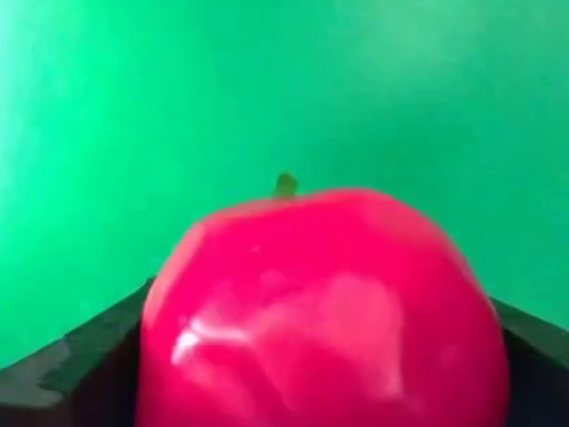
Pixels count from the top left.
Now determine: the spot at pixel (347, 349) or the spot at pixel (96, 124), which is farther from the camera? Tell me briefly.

The spot at pixel (96, 124) is further away.

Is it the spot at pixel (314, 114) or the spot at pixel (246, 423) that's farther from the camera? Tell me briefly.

The farther one is the spot at pixel (314, 114).

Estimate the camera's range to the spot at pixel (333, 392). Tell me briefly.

That's 61 millimetres.

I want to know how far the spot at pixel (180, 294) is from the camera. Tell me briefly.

Its depth is about 71 millimetres.

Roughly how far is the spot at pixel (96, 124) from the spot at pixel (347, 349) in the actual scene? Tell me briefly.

My estimate is 173 millimetres.

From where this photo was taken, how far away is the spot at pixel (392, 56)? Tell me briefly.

The camera is 175 millimetres from the spot at pixel (392, 56).

